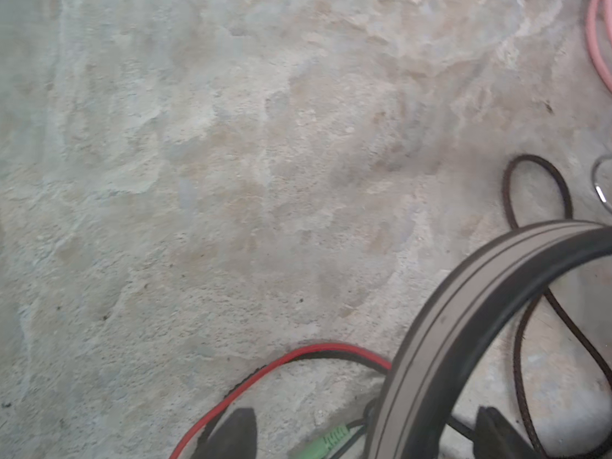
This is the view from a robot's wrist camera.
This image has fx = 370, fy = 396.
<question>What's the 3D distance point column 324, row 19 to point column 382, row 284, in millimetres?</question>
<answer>193 mm</answer>
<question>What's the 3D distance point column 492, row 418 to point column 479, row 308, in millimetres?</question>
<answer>24 mm</answer>
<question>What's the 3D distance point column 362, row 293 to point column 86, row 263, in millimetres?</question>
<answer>163 mm</answer>
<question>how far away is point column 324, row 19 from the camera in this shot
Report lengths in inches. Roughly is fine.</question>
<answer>11 in</answer>
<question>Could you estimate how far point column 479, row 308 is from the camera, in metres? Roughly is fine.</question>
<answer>0.09 m</answer>
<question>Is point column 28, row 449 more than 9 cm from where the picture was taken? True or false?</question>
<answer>true</answer>
